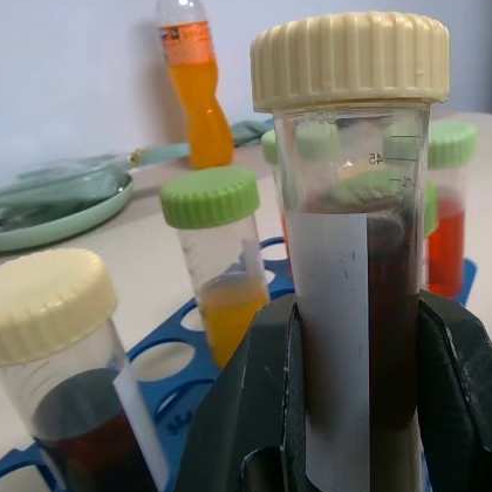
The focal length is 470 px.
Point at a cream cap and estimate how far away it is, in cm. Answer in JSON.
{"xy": [349, 60], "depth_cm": 6.8}
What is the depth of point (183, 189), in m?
0.18
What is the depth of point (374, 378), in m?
0.08
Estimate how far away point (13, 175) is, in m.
0.59
